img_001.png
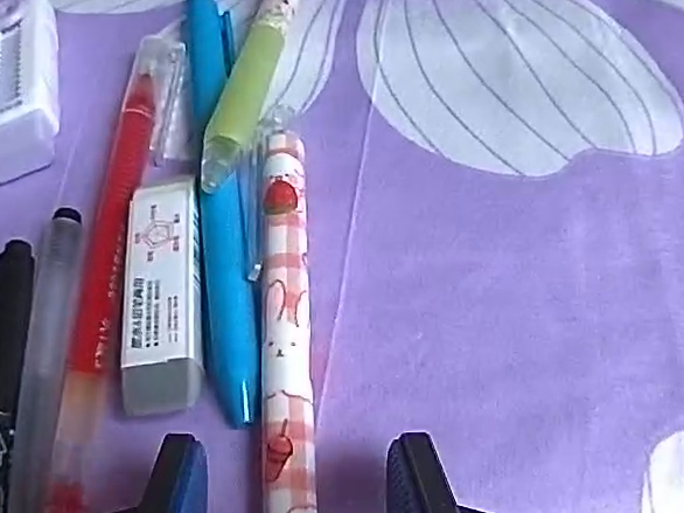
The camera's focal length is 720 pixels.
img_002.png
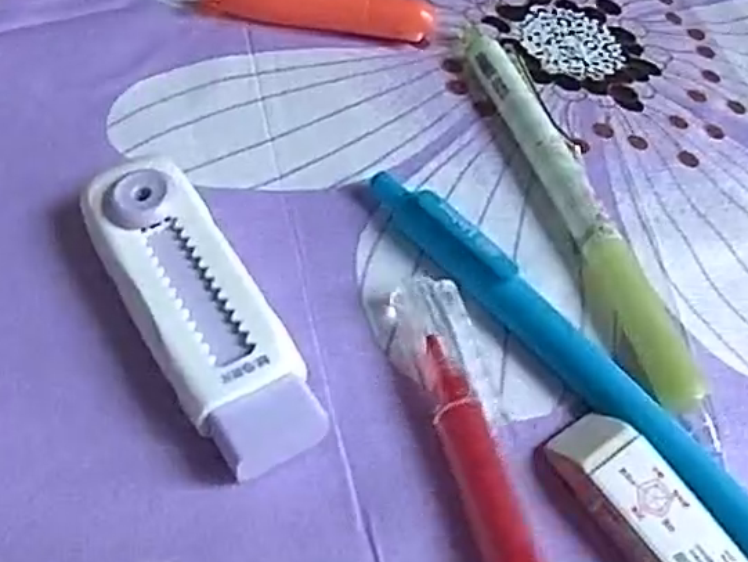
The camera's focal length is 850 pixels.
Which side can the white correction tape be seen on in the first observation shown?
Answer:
left
